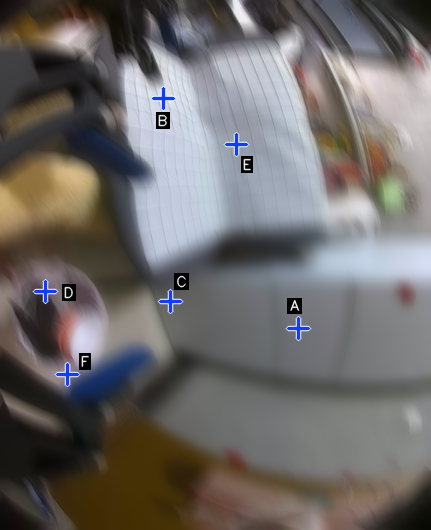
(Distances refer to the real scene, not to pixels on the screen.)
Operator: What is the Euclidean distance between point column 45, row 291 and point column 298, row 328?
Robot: approx. 769mm
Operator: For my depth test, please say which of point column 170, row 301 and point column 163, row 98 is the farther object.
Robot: point column 170, row 301
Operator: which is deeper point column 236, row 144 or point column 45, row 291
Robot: point column 236, row 144
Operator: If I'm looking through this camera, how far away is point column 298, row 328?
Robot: approx. 633mm
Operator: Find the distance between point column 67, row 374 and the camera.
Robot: approx. 588mm
